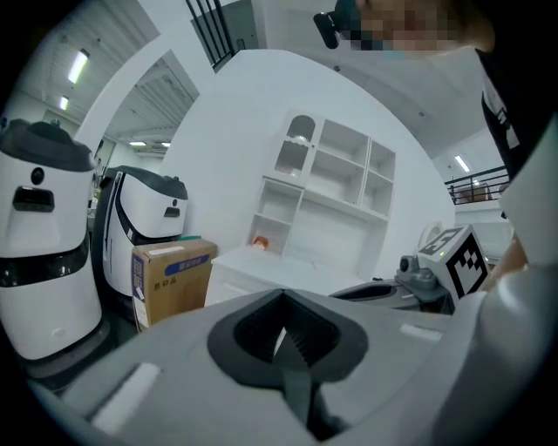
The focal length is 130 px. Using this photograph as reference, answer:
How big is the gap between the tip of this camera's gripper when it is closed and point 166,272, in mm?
718

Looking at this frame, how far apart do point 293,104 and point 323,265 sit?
5.319 ft

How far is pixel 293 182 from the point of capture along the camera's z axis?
0.818 m

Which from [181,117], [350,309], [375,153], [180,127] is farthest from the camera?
[181,117]

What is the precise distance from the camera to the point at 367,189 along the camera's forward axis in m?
1.051

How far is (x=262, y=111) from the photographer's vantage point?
1.093 metres

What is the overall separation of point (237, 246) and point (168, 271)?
583 millimetres

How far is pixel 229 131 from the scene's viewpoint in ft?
3.611

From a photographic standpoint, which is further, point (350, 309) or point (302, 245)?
point (302, 245)

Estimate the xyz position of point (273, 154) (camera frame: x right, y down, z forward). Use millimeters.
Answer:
(-45, -477, 830)

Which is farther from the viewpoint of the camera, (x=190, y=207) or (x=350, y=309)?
(x=190, y=207)

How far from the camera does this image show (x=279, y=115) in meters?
1.085

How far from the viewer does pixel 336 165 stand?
3.117 ft

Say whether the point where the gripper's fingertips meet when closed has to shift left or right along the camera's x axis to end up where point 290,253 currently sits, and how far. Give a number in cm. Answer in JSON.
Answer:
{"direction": "right", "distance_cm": 8.2}

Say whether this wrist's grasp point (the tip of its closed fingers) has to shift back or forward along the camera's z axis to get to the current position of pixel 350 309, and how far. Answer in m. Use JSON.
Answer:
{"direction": "back", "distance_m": 0.044}

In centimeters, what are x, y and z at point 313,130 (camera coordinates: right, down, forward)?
(24.4, -69.0, 82.4)

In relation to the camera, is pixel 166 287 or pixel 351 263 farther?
pixel 351 263

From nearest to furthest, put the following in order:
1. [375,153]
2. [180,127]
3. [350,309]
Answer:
1. [350,309]
2. [375,153]
3. [180,127]

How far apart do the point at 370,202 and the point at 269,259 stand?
101.6 centimetres

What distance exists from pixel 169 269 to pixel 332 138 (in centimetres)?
151.7

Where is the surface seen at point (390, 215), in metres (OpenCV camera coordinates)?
(0.822, -0.067, 0.813)

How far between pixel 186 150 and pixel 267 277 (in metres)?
1.516

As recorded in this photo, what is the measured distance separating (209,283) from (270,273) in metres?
0.268

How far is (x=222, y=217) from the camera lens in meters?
1.081

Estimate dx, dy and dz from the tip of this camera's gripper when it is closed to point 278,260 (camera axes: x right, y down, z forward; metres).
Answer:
(-0.016, 0.174, 0.691)

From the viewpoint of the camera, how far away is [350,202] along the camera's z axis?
36.38 inches

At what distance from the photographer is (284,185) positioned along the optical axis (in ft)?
2.740
